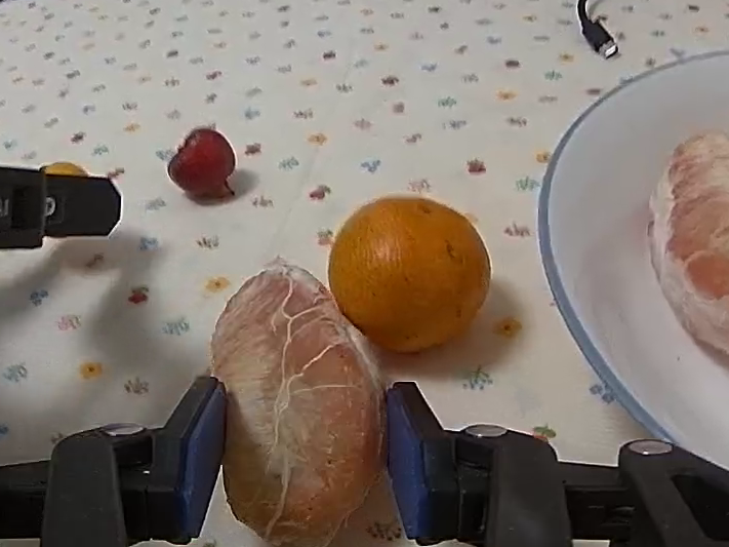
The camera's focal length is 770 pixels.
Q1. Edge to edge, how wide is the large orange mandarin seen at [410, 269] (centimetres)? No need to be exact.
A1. 4cm

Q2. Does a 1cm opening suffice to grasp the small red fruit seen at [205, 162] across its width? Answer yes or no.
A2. no

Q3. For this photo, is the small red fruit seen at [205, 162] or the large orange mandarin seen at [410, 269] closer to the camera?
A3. the large orange mandarin

